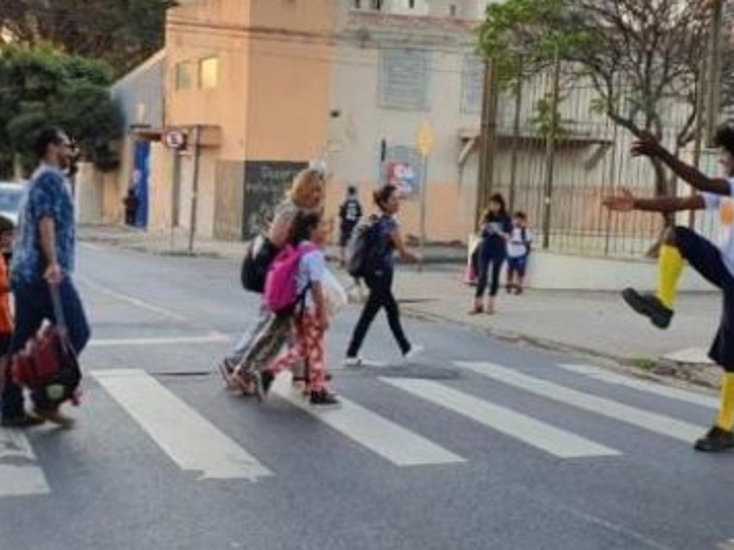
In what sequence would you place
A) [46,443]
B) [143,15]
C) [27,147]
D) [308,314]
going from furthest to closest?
[143,15]
[27,147]
[308,314]
[46,443]

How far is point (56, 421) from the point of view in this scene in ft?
28.5

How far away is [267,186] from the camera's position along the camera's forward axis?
3866 cm

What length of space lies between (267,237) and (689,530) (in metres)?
4.50

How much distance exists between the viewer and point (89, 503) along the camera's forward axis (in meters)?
6.71

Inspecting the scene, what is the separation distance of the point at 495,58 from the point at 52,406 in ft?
58.9

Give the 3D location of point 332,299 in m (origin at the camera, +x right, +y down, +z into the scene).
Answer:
(-0.25, 0.18, 9.80)

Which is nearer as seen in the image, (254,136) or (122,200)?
(254,136)

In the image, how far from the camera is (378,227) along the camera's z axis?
12083 millimetres

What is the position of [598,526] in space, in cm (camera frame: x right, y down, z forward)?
(113, 122, 643)

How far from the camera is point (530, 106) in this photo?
83.9 feet

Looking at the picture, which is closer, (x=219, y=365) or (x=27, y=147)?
(x=219, y=365)

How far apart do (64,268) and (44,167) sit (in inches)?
25.5

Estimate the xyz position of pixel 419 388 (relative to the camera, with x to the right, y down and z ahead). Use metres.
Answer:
(0.42, 0.91, 10.70)

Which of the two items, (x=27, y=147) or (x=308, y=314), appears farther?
(x=27, y=147)

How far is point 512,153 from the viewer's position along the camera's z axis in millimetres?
24612

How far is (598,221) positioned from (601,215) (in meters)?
0.12

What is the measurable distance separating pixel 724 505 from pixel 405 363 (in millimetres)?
5591

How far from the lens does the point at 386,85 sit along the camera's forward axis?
39203mm

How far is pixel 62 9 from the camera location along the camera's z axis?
216 ft

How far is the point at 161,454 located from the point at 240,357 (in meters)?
2.23

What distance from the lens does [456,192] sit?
4013 centimetres

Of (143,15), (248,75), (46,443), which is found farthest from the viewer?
(143,15)
